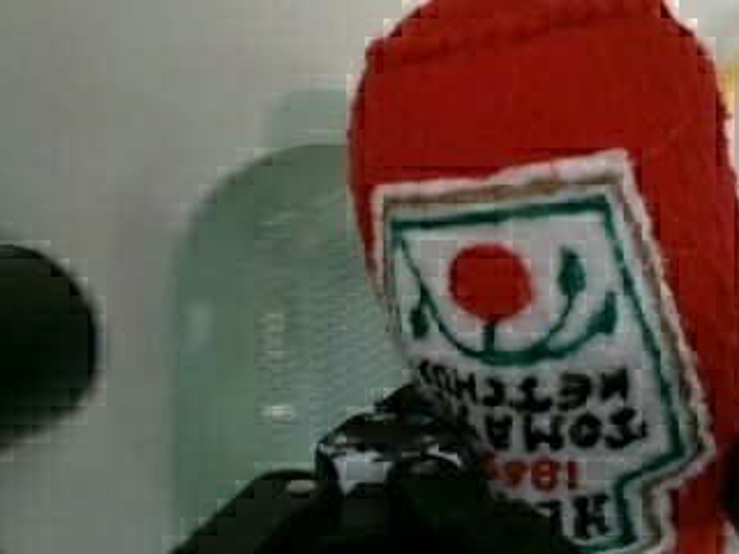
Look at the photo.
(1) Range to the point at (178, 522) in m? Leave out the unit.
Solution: 0.378
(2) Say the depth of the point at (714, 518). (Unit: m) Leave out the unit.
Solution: 0.133
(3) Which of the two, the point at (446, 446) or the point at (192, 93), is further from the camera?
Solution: point at (192, 93)
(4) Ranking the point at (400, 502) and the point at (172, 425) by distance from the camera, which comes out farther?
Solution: point at (172, 425)
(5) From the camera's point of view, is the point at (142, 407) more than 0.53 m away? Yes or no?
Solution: No
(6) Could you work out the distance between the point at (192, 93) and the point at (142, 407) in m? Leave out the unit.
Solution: 0.166
